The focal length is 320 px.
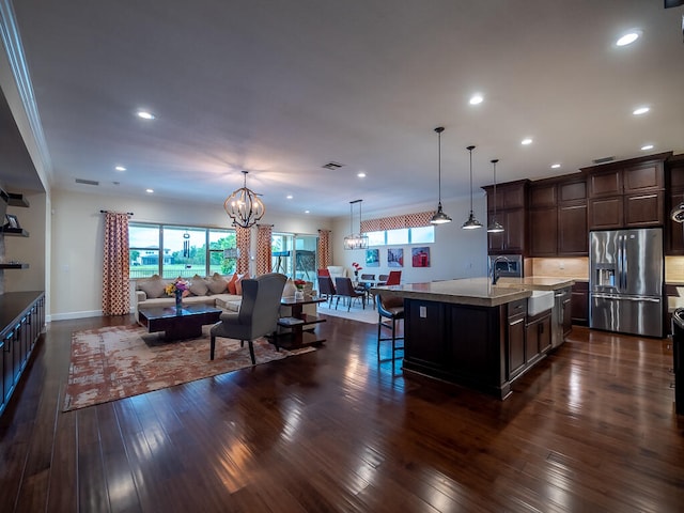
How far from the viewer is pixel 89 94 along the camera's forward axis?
9.91ft

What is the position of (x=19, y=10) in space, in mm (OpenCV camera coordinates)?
(-2044, -1563, 2002)

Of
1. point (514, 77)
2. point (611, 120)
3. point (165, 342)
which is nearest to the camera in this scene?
point (514, 77)

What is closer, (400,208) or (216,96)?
(216,96)

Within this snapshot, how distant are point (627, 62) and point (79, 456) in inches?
196

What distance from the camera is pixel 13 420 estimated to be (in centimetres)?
253

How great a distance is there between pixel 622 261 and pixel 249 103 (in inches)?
246

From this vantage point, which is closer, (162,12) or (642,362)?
(162,12)

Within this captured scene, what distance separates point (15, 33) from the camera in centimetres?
220

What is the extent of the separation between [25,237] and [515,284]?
25.4 feet

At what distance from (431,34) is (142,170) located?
17.4 ft

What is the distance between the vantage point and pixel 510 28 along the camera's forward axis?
218 cm

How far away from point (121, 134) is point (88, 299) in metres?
5.15

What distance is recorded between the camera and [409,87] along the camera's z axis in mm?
2910

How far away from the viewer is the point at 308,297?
521 cm

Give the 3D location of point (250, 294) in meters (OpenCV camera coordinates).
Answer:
(-1.09, 0.45, 3.78)

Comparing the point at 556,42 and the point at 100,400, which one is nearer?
the point at 556,42

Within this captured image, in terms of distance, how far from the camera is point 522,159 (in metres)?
5.08

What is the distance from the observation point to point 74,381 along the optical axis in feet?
10.9

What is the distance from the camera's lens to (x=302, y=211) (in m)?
10.2

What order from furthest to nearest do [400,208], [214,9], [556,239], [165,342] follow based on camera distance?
[400,208] → [556,239] → [165,342] → [214,9]

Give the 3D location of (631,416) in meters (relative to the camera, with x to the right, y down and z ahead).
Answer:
(2.36, 1.31, 2.58)

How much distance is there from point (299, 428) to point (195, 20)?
9.78 feet
